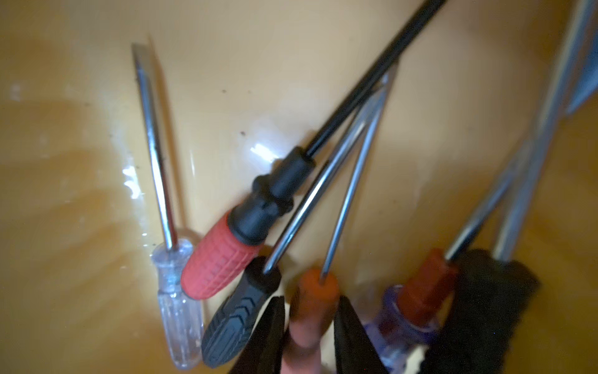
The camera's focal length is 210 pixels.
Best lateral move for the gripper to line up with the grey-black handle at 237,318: left.
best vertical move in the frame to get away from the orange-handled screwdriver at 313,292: down
